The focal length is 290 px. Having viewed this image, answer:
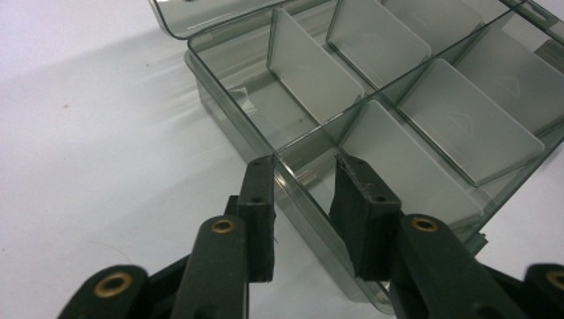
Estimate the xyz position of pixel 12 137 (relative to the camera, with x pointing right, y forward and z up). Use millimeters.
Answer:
(-127, 135, 10)

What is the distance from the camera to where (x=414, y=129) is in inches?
6.64

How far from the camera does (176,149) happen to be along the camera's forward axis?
14.3cm

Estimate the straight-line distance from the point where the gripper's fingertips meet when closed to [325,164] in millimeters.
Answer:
36

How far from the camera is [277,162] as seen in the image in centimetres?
9.4

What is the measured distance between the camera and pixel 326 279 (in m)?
0.125

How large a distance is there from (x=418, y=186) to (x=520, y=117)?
0.320 feet

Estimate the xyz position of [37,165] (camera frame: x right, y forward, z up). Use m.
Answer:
(-0.111, 0.130, -0.003)

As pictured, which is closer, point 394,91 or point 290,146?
point 290,146

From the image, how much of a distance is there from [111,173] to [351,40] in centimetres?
15.0

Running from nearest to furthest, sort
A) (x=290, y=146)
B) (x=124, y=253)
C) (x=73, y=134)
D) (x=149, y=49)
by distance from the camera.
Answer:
(x=290, y=146) → (x=124, y=253) → (x=73, y=134) → (x=149, y=49)

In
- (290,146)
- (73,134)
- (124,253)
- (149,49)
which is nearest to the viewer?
(290,146)

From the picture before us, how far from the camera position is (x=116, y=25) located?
0.174 m

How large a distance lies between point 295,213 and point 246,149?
0.123ft

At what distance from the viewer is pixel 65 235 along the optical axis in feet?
0.390

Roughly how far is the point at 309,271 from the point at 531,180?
0.469 ft

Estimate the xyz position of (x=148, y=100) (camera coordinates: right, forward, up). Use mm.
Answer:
(-72, 154, 32)

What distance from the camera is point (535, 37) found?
179mm

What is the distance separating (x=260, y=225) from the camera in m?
0.067

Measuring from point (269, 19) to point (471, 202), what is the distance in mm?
117

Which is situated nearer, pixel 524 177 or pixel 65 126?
pixel 524 177

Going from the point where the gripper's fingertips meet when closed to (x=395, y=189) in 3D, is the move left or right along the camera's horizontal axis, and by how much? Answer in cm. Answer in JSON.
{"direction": "right", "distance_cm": 4.0}

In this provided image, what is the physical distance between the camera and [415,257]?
5.5 centimetres

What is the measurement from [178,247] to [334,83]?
0.099 meters

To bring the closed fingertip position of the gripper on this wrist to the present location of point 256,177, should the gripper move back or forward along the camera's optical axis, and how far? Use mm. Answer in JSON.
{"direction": "back", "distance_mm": 33}

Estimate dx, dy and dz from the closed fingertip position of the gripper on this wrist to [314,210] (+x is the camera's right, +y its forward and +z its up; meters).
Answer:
(0.000, -0.025, -0.008)

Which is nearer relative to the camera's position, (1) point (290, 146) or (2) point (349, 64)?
(1) point (290, 146)
